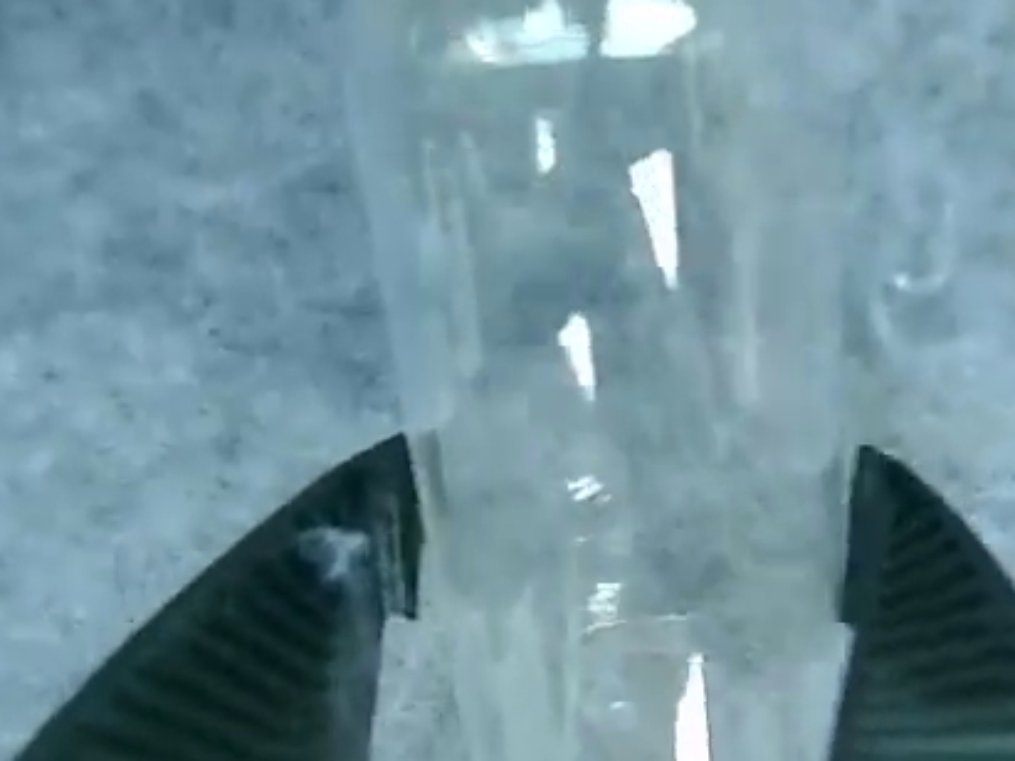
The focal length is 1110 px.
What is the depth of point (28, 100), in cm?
11.9
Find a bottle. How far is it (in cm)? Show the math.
Position in the image: (603, 154)
Edges: (380, 268), (842, 264)
Size in the image = √((842 − 380)² + (268 − 264)²) = 462 px
Physical size ≈ 5.1 cm
Distance from the camera = focal length × physical size ÷ size in the image = 1110 × 5.1 ÷ 462 = 12.3 cm
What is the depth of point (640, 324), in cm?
12.0
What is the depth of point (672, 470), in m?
0.128
